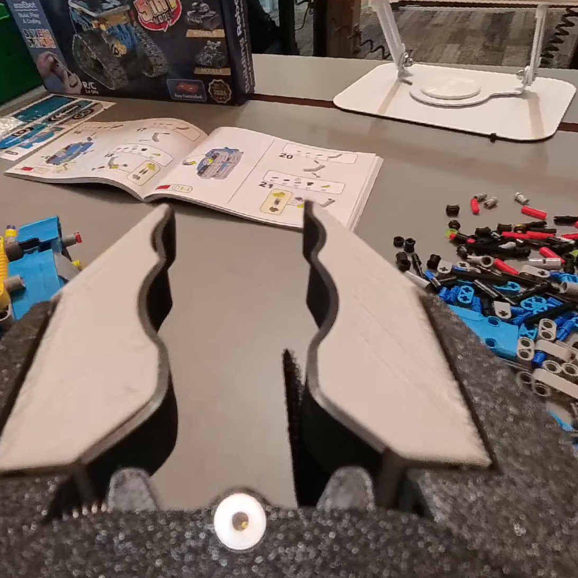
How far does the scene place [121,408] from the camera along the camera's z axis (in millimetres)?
69

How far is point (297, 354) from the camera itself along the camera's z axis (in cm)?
24.8

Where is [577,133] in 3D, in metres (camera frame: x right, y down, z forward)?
(0.264, -0.150, 0.418)

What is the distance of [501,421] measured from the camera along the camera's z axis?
0.07 m

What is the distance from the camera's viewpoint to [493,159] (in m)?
0.39

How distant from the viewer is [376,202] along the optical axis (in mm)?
351

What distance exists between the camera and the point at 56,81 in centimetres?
55.5

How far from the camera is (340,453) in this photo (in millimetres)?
75

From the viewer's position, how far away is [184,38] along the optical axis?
45.5 centimetres

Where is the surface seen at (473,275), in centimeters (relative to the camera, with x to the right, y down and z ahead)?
(11.1, -1.1, 27.9)

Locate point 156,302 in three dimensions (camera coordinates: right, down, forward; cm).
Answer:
(-3.2, 0.2, 9.8)

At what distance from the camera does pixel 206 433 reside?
21.6cm
